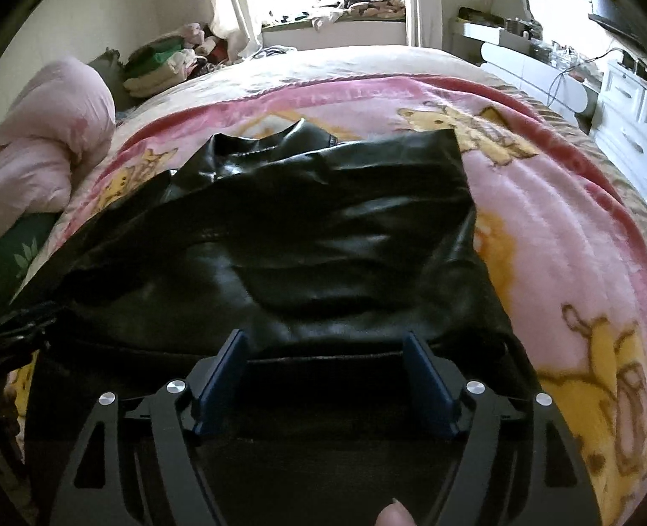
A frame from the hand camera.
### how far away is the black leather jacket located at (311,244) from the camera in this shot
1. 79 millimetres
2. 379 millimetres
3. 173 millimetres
3

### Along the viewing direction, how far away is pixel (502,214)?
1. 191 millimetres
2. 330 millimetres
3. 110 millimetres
1

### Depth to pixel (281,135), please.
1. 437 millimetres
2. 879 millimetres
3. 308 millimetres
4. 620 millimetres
3

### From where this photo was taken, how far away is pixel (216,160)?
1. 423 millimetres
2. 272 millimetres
2

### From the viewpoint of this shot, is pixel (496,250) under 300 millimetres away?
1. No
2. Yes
2

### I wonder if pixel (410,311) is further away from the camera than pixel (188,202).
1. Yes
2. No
2

